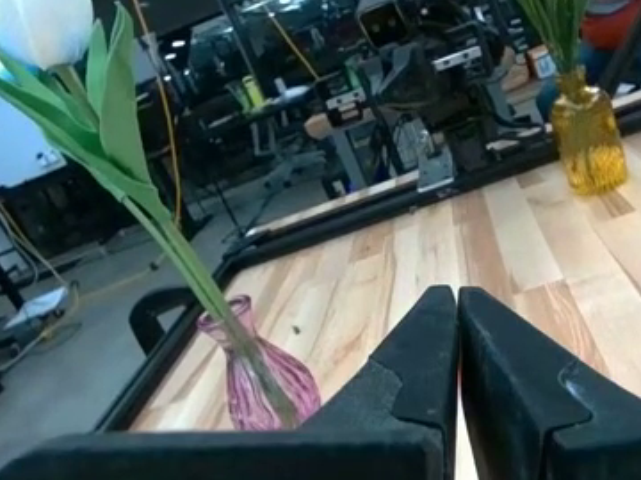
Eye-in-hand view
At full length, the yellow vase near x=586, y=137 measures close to 126 millimetres.
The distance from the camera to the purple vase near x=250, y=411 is 377 millimetres.
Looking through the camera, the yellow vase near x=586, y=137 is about 584 millimetres away.
